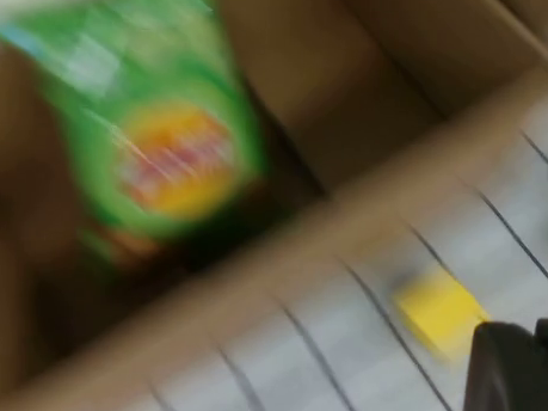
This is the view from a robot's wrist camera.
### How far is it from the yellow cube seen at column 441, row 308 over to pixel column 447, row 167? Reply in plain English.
10.8 cm

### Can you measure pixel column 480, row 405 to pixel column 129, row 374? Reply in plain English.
My estimate is 26.5 cm.

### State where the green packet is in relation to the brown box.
The green packet is inside the brown box.

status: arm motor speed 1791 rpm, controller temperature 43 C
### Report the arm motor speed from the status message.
1791 rpm

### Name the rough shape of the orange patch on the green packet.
Roughly round or oval

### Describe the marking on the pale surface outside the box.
It is crossed by dark, roughly parallel lines.

